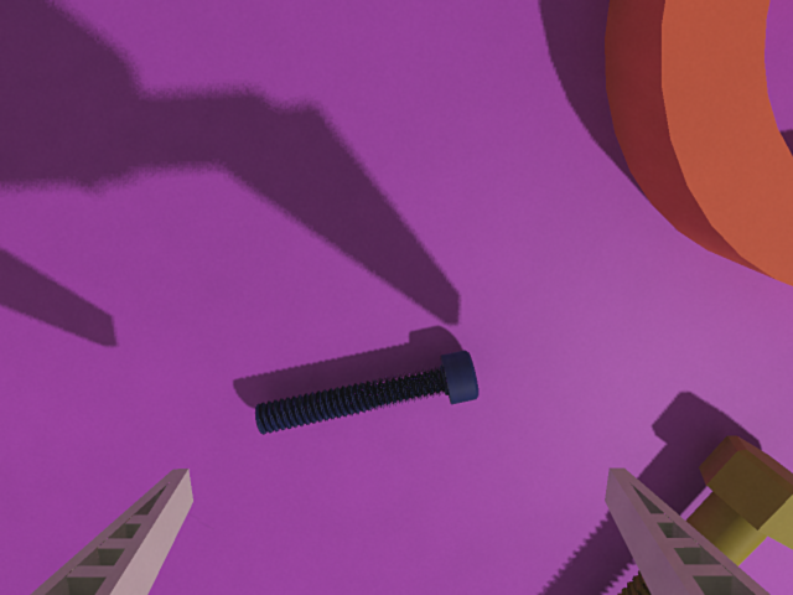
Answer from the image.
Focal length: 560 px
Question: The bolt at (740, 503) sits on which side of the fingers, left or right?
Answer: right

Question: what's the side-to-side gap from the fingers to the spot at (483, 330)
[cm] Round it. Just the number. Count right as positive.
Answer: +2

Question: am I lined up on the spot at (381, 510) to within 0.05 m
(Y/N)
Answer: Y

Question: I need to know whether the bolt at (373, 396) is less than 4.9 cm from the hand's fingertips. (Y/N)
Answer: Y

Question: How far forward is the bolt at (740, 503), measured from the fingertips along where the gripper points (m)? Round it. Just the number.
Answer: 0.02

